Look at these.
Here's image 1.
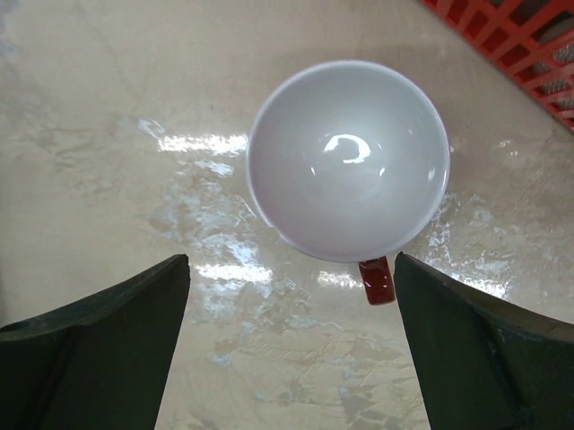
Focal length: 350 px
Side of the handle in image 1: right.
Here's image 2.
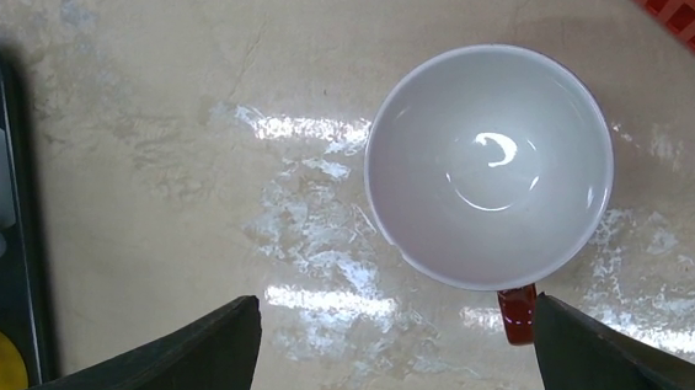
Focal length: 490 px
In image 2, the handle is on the right.
